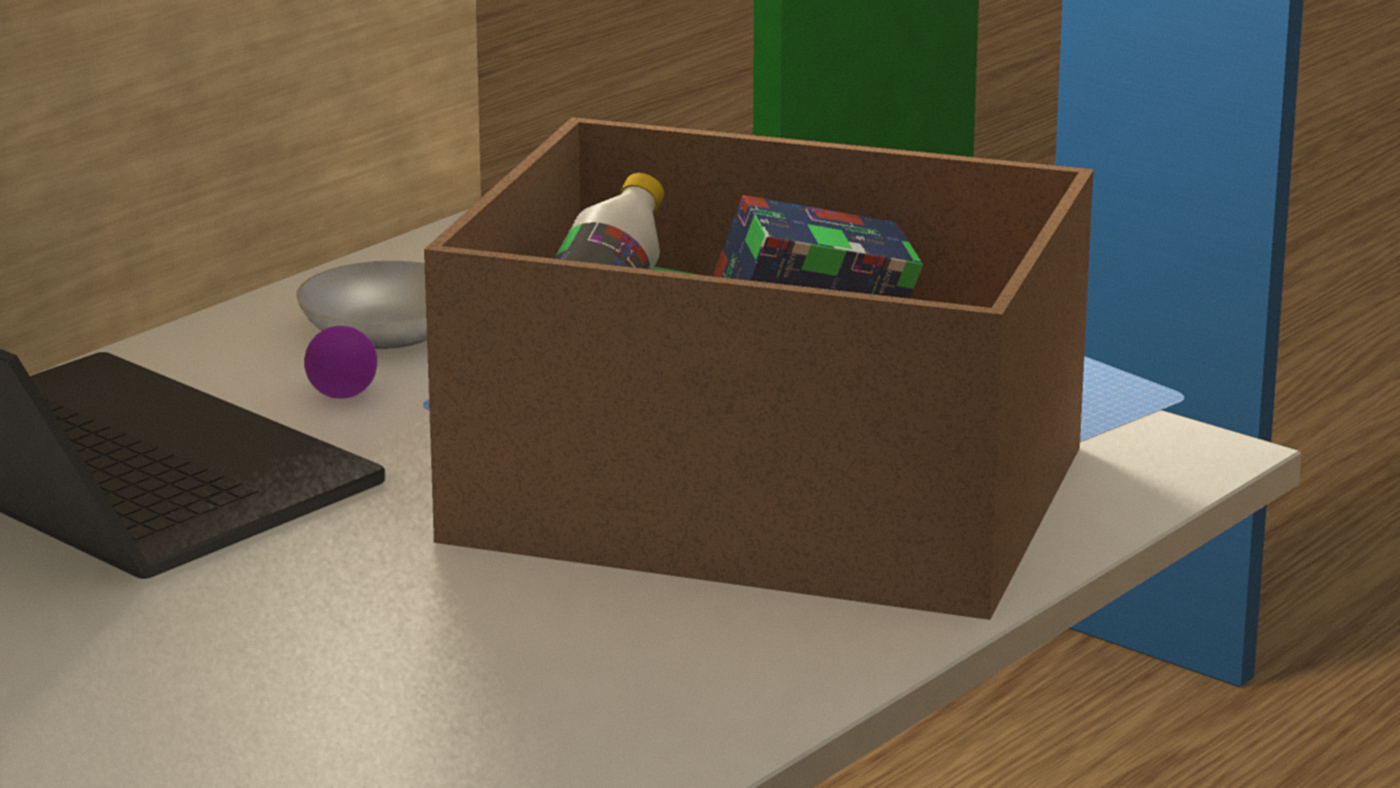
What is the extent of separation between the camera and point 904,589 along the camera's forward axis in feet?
7.381

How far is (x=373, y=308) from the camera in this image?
9.017 feet

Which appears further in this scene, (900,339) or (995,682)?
(995,682)

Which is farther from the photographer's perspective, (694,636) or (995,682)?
(995,682)

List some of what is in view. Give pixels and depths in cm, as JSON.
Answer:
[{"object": "laptop", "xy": [154, 464], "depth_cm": 244.3}]

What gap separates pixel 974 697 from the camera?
4027 mm

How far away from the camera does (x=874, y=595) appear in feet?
7.409

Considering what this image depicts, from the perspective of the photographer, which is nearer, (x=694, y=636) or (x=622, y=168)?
(x=694, y=636)

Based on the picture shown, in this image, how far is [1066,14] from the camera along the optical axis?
391.0 cm

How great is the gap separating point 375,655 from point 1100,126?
6.324 ft

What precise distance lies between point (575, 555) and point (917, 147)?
3026mm

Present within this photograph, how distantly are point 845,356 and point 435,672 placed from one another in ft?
1.110

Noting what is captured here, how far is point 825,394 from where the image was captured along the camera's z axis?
221.3 centimetres

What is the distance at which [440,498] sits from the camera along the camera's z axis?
233.4 centimetres

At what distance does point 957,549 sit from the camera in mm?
2226

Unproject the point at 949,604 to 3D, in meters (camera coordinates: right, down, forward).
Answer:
(0.167, 0.141, 2.244)

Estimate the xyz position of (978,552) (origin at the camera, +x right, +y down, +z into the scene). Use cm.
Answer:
(18.5, 10.5, 222.2)

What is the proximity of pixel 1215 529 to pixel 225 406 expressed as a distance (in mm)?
750
